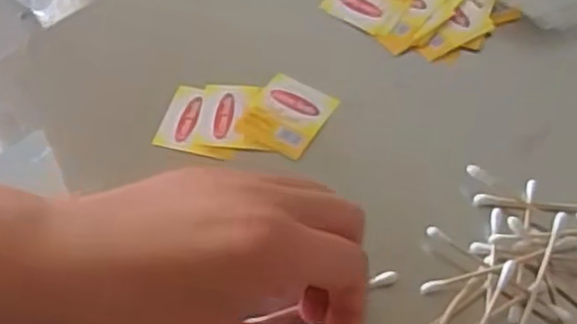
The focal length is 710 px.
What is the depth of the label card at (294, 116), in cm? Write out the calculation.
Edge pixels: (312, 87), (266, 150)
Physical size ≈ 4.0 cm
Apparent size = √((312 - 266)² + (150 - 87)²) = 78 px
Distance = focal length · physical size / apparent size = 710 · 4.0 / 78 = 36.4 cm
